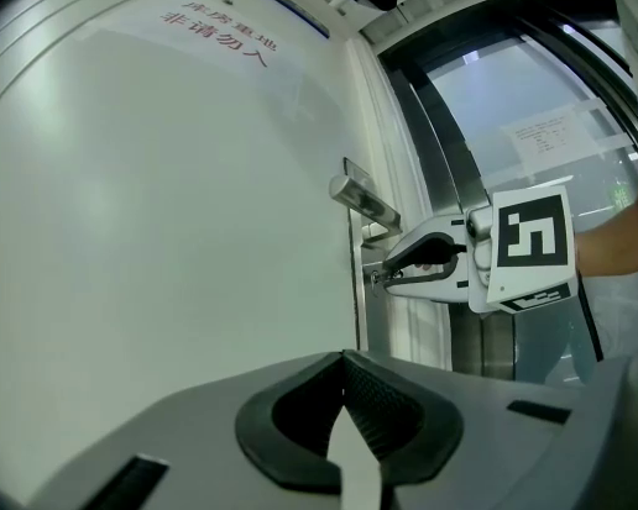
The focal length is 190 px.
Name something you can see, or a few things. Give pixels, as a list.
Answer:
- paper notice [552, 138]
- glass panel [523, 82]

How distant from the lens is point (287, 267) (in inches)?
6.98

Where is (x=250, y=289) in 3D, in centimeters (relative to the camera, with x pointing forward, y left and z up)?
(14.9, 5.7, -2.8)

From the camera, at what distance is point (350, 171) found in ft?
0.924

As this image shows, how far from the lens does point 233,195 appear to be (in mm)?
155

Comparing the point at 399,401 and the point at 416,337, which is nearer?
the point at 399,401

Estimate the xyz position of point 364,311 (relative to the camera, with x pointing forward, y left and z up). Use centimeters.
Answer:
(22.8, -5.8, -7.4)

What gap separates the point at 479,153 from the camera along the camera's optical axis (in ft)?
1.669

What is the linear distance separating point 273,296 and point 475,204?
2.339ft

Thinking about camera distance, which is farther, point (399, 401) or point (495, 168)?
point (495, 168)

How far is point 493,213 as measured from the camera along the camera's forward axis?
4.34 inches

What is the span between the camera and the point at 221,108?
15.7 centimetres

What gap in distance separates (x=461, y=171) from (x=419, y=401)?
2.626ft

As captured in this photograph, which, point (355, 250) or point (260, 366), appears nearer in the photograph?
point (260, 366)

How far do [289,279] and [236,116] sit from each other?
183 mm

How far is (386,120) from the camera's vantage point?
0.389 metres

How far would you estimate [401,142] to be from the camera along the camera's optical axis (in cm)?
38.8

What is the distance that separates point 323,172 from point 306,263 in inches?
5.26
